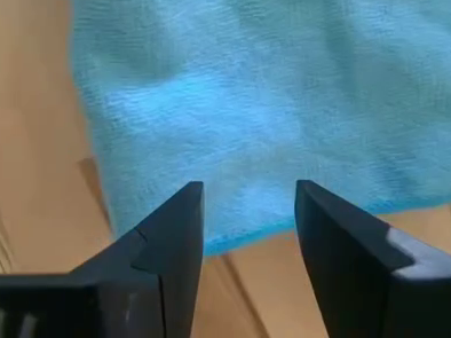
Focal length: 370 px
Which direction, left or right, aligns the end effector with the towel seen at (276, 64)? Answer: Right
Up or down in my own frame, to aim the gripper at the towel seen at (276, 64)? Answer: Up
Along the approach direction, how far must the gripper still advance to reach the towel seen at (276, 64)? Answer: 4.3 centimeters
